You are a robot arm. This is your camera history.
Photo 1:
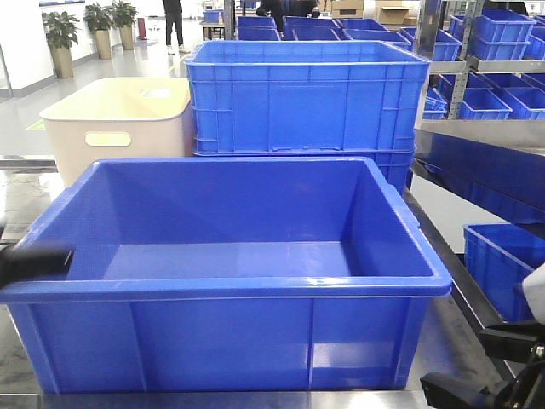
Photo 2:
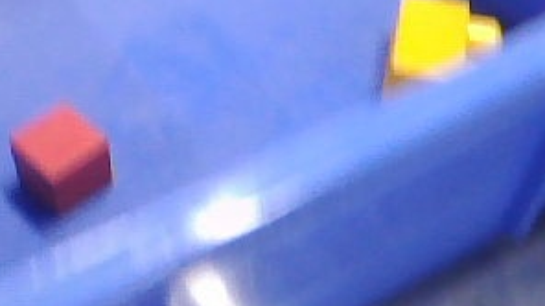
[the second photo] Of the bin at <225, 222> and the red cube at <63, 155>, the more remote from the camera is the red cube.
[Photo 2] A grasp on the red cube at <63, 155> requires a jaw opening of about 5 centimeters.
